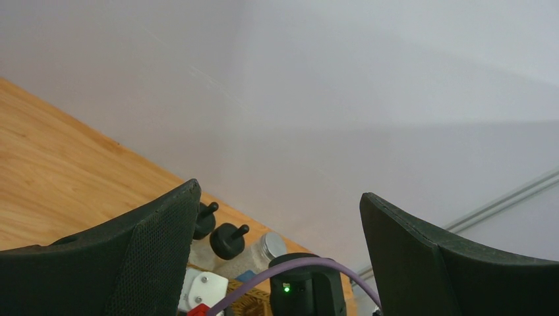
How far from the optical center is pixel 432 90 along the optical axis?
590 millimetres

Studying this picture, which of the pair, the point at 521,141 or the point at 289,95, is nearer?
the point at 289,95

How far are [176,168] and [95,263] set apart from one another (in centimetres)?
60.8

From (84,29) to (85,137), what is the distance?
0.191 metres

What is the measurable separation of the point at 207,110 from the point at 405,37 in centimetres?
39.5

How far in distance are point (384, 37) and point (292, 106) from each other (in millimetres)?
211

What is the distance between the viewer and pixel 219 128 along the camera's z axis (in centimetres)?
58.5

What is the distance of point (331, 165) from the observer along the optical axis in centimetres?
68.7

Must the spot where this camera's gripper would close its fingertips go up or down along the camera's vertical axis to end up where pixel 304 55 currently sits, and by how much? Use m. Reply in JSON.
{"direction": "up", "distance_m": 0.209}

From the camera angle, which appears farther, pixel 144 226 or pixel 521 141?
pixel 521 141

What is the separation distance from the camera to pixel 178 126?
57.1 centimetres

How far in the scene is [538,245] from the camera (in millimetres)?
946

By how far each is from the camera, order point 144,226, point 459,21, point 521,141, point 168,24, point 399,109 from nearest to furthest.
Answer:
1. point 144,226
2. point 168,24
3. point 459,21
4. point 399,109
5. point 521,141

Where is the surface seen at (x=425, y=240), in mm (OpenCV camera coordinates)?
(43, 24, 85)

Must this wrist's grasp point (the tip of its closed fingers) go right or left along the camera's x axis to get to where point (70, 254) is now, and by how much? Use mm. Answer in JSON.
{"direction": "left", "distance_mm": 42}

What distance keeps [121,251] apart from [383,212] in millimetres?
94

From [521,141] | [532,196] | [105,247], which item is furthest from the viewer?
[532,196]

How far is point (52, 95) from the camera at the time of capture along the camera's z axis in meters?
0.502

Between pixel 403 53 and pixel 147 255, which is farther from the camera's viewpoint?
pixel 403 53

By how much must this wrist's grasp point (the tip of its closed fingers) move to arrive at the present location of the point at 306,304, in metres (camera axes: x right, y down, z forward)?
(0.022, 0.116, 0.116)

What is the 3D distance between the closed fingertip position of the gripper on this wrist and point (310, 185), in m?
0.577

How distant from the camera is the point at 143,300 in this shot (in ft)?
0.270

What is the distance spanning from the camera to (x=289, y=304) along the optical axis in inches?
10.47

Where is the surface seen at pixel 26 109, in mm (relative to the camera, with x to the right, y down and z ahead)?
(-434, -86, 472)

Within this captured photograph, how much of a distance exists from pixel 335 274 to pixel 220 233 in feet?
0.882

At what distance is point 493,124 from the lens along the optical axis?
2.184 feet

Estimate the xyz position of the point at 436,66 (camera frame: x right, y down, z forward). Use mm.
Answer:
(300, -188, 558)
